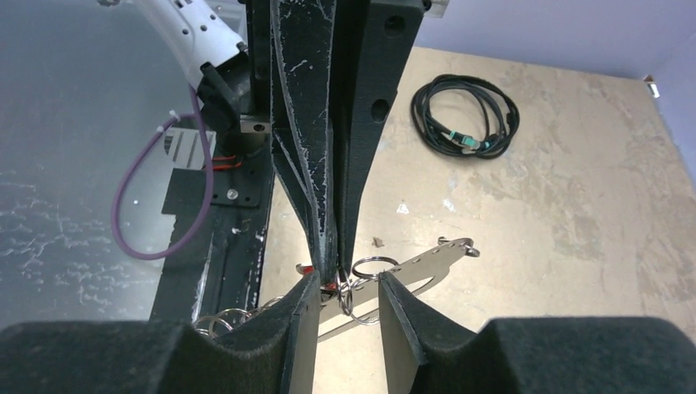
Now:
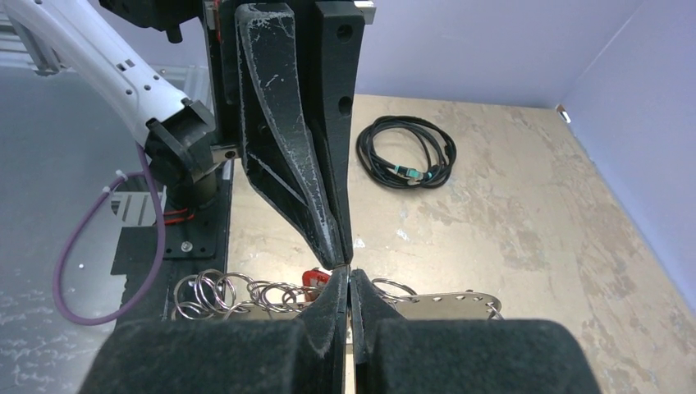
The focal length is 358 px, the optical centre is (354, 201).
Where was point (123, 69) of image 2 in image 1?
[180, 6]
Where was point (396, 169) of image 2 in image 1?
[451, 135]
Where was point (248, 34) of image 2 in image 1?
moved
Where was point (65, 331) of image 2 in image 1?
[121, 261]
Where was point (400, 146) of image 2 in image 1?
[459, 109]
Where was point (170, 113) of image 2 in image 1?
[224, 58]
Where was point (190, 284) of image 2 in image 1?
[234, 231]
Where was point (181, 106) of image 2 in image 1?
[236, 51]
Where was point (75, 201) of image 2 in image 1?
[131, 138]
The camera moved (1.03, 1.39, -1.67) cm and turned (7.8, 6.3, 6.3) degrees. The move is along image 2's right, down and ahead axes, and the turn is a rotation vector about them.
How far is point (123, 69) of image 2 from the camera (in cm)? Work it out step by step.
In image 1: (180, 6)
Lens distortion: small
With the camera's turn undone = (180, 6) rotated by (-7.8, -6.3, -6.3) degrees = (123, 77)
Shift in y = 77 − 69 = 8 px, too small to triangulate
Depth by eye ≈ 36.8 cm
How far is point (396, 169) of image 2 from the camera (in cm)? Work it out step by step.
In image 1: (451, 135)
Lens distortion: small
With the camera's turn undone = (451, 135) rotated by (-7.8, -6.3, -6.3) degrees = (404, 178)
Shift in y = 178 − 169 = 9 px, too small to triangulate
Depth by eye ≈ 56.4 cm
